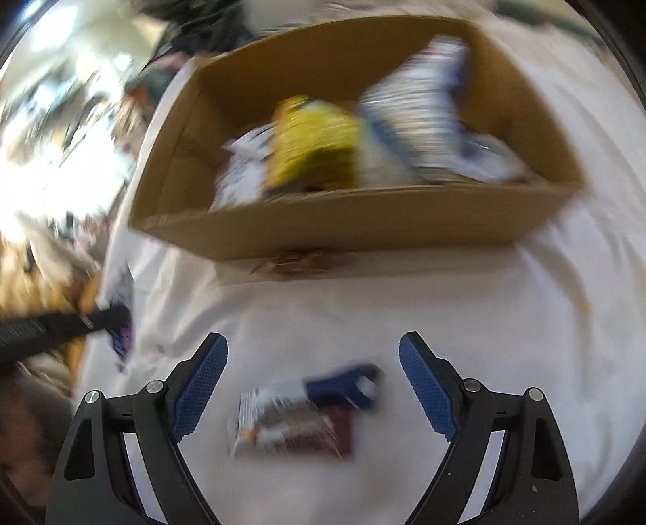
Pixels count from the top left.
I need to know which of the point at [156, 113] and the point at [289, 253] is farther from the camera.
I think the point at [156, 113].

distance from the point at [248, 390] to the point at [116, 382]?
Looks like 19 centimeters.

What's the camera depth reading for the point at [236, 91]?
19 centimeters.

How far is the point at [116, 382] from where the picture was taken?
I'd say 20 centimeters.

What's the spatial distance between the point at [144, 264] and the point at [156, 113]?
Close to 33 centimeters.

